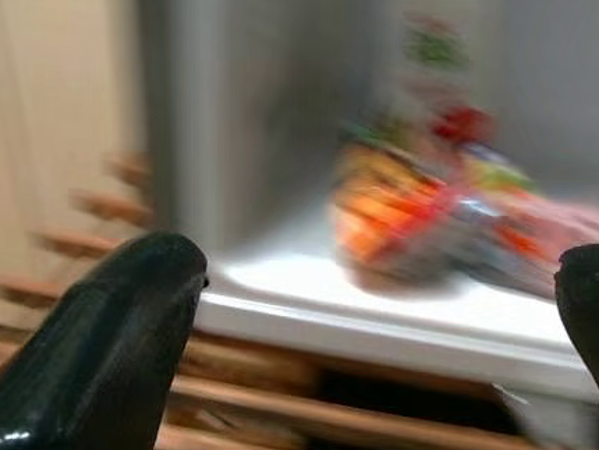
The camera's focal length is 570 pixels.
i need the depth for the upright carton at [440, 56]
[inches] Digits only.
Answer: 13.4
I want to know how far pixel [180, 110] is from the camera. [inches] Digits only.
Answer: 9.0
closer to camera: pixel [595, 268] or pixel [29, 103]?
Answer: pixel [595, 268]
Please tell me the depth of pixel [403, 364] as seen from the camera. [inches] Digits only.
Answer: 11.0
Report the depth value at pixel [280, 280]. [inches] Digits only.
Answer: 11.1
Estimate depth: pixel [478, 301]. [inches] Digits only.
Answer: 11.0
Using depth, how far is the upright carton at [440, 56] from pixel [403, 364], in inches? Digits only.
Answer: 7.4
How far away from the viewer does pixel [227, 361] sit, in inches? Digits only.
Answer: 11.7
